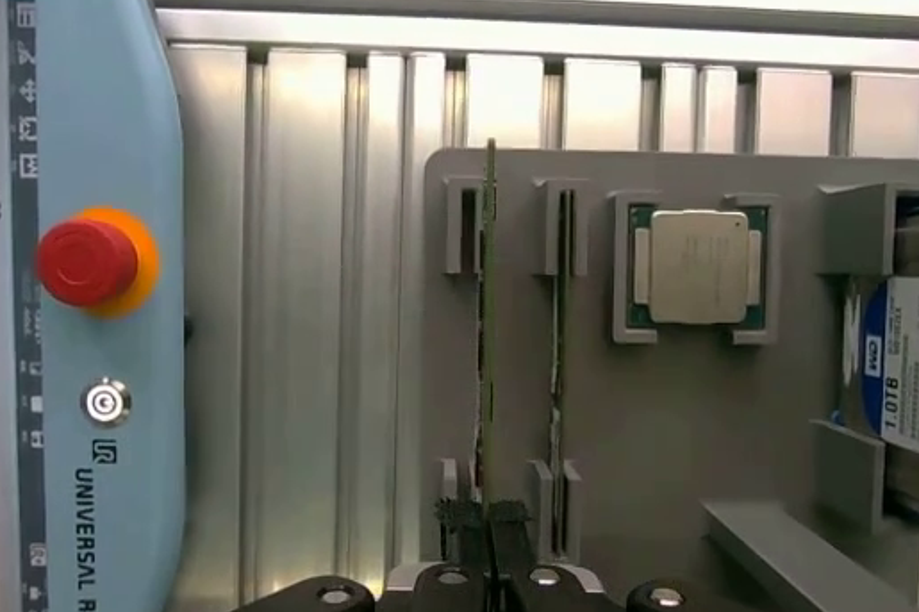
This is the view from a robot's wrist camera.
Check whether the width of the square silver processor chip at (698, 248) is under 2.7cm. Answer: no
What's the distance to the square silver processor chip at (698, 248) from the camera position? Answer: It's 26.7cm away.
